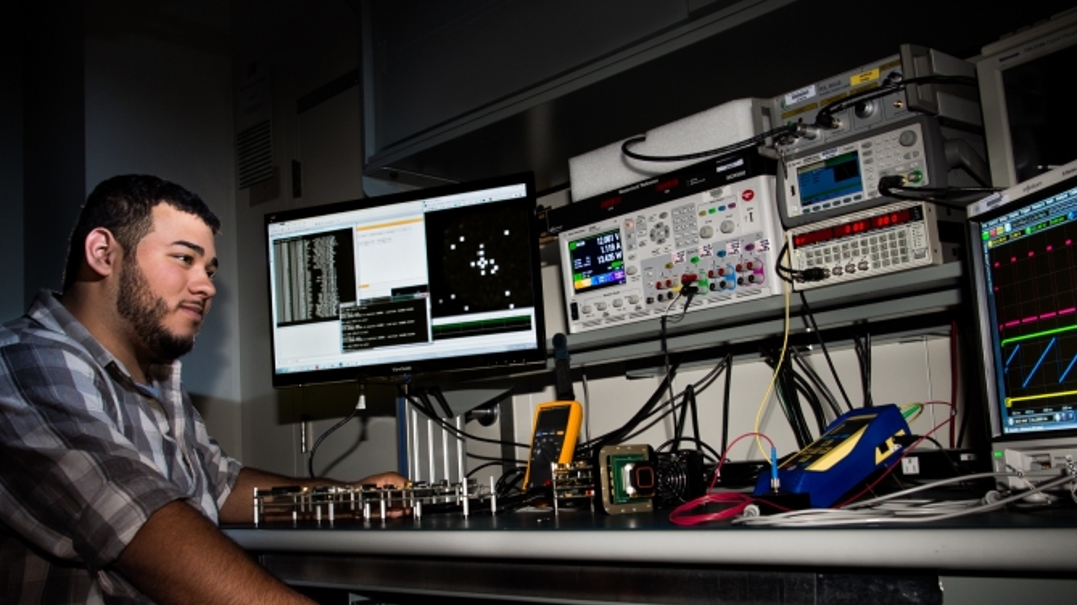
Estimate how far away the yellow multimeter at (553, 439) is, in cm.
161.4
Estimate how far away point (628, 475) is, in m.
1.301
